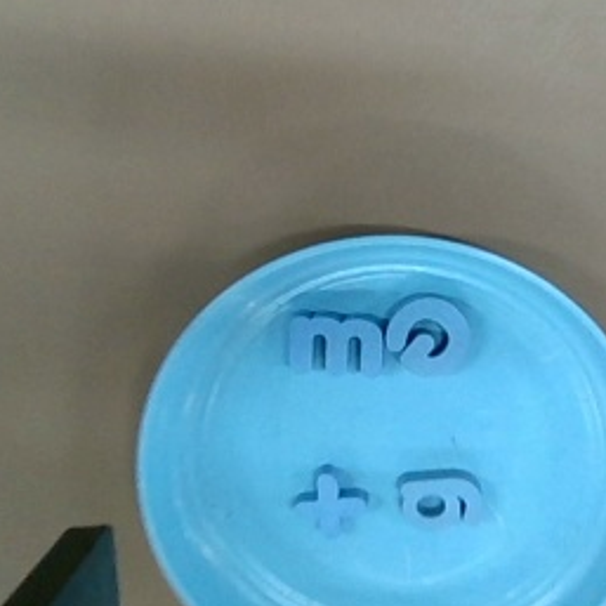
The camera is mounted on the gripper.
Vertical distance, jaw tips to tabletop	19 cm
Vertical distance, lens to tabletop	34 cm
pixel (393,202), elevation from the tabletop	0 cm
